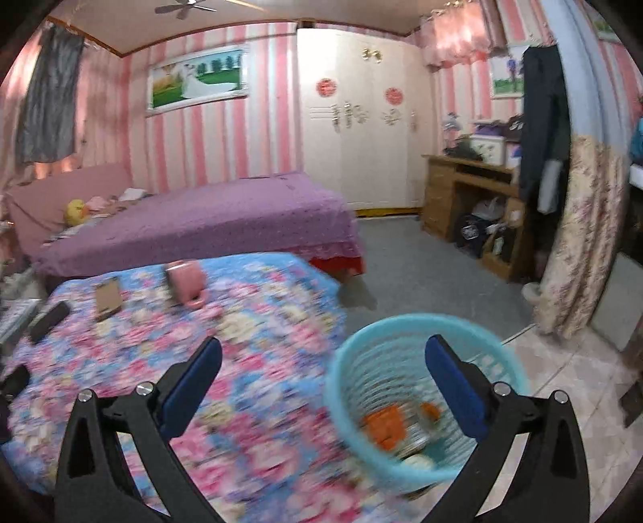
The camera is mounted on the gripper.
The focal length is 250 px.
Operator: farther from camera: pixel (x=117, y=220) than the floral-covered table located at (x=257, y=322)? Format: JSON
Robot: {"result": true}
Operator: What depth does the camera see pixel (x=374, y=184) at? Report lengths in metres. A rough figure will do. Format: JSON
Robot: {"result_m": 2.5}
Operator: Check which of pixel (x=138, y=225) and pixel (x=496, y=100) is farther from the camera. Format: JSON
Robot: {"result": "pixel (x=496, y=100)"}
